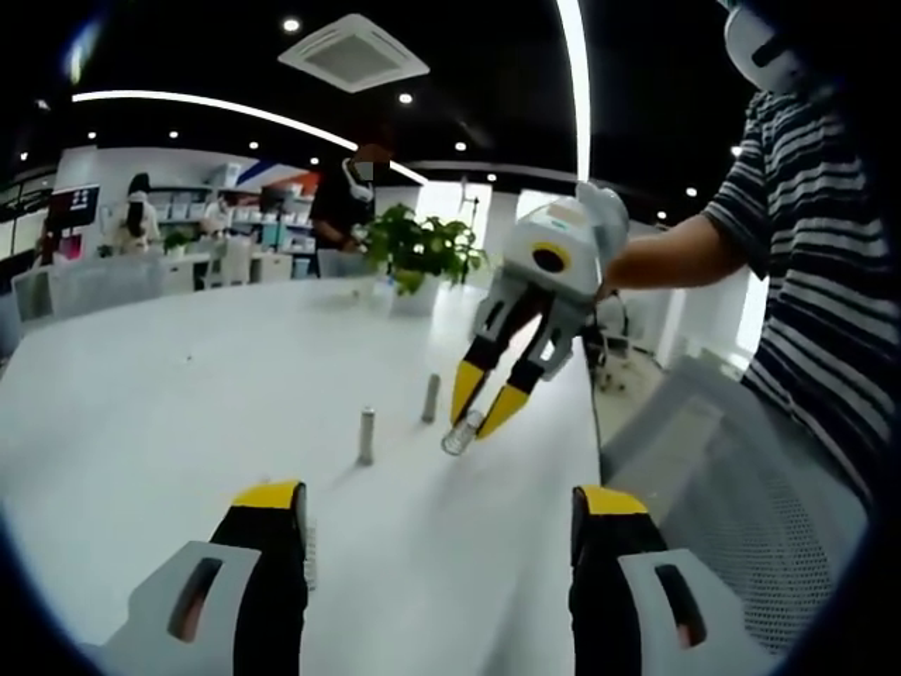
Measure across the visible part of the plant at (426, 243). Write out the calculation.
True size: about 25.2 cm
Edges: (390, 274), (456, 220)
Size in pixels = sqrt((456 - 390)^2 + (274 - 220)^2) = 85 px
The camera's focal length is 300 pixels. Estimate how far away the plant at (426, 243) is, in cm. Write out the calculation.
Distance = focal length * true size / size in pixels = 300 * 25.2 / 85 = 88.9 cm
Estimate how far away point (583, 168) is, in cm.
316.7
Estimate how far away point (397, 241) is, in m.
0.825
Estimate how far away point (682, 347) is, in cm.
355.5
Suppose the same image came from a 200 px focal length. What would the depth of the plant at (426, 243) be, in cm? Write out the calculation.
Distance = focal length * true size / size in pixels = 200 * 25.2 / 85 = 59.3 cm
